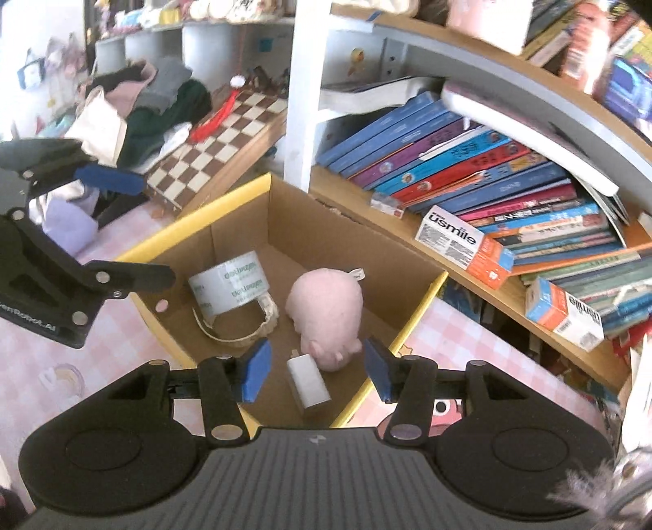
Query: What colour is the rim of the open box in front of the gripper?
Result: Yellow
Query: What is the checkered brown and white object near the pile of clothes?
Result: It looks like a chessboard.
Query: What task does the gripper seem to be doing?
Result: Picking or placing items in a box
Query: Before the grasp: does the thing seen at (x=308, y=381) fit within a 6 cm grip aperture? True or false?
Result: true
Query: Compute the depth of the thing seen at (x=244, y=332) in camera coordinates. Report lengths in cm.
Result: 33.2 cm.
